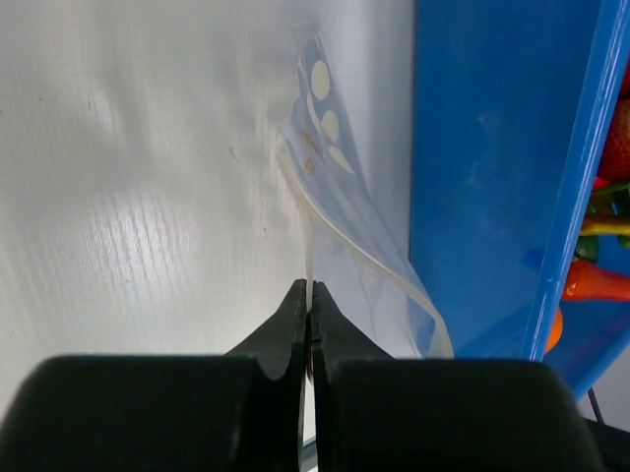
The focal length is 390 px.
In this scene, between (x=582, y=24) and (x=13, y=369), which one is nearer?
(x=582, y=24)

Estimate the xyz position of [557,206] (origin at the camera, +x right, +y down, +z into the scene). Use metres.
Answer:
(0.112, -0.016, 0.176)

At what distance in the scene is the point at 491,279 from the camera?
238 millimetres

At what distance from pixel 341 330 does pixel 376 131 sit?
19.0 cm

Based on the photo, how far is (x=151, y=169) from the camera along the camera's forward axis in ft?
0.597

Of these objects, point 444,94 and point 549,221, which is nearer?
point 549,221

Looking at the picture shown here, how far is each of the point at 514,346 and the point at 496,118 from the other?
0.450ft

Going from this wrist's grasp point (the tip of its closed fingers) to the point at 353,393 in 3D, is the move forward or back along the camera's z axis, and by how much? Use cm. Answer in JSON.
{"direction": "back", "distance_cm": 11.6}

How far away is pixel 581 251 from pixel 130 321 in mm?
428

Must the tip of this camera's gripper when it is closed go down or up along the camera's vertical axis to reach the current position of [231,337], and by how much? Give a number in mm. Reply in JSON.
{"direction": "down", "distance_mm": 45}

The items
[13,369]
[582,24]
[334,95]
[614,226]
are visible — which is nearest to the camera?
[582,24]

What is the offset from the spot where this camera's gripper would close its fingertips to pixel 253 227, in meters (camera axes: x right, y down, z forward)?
(-0.035, -0.026, 0.078)

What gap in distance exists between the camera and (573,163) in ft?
0.542

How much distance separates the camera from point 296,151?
225mm

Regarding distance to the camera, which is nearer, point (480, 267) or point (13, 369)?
point (13, 369)

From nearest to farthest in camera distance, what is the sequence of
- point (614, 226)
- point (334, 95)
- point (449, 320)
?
point (334, 95) < point (449, 320) < point (614, 226)

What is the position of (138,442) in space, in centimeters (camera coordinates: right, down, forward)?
(-1.4, 1.6, 3.0)

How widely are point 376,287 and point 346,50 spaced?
18.1 centimetres

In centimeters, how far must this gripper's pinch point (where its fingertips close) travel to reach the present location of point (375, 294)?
18.1

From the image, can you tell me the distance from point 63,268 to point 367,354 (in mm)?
160

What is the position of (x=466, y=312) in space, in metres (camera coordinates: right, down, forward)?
(0.107, 0.052, 0.273)

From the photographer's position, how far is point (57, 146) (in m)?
0.157

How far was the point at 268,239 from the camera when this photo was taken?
23.6cm

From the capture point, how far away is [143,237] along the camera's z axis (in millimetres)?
192

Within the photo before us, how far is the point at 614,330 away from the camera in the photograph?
398mm

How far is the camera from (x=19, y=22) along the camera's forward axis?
0.137 meters

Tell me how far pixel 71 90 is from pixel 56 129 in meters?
0.017
